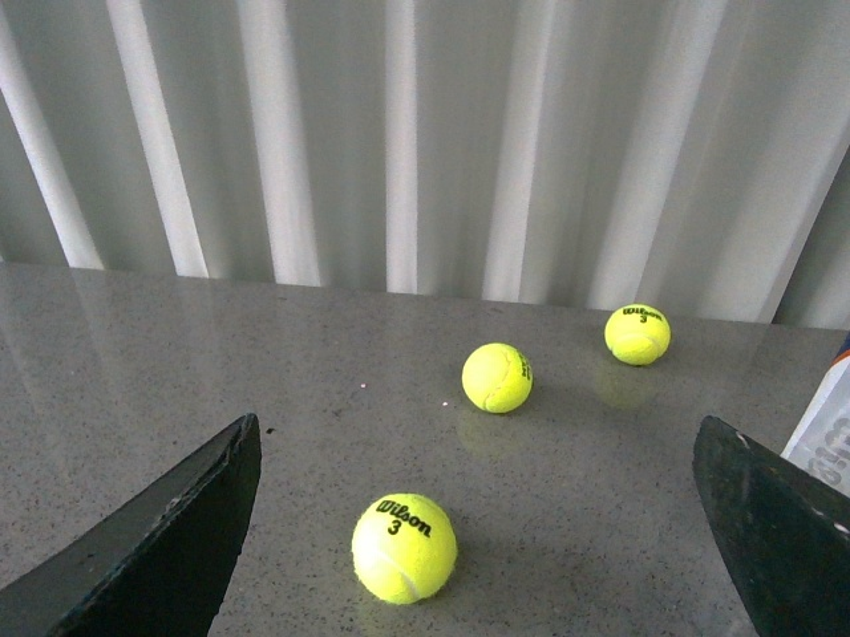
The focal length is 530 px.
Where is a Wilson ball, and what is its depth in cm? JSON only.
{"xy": [404, 547], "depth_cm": 32.1}
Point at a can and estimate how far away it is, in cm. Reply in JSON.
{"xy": [826, 426], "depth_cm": 30.6}
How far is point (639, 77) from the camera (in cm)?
57.2
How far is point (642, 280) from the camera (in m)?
0.677
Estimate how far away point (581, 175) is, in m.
0.633
